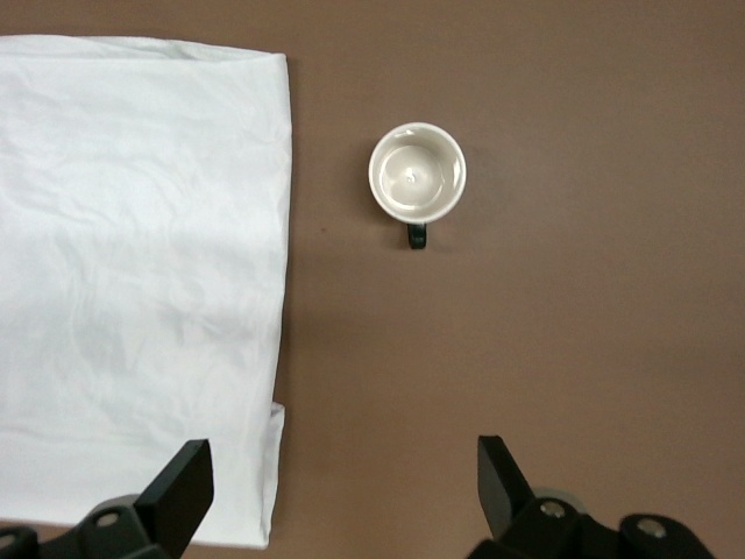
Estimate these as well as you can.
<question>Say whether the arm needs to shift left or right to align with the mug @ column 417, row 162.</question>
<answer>right</answer>
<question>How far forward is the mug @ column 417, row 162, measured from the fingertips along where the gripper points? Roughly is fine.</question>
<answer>37 cm</answer>
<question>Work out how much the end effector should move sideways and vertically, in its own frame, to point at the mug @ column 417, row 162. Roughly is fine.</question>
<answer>6 cm right, then 15 cm up</answer>
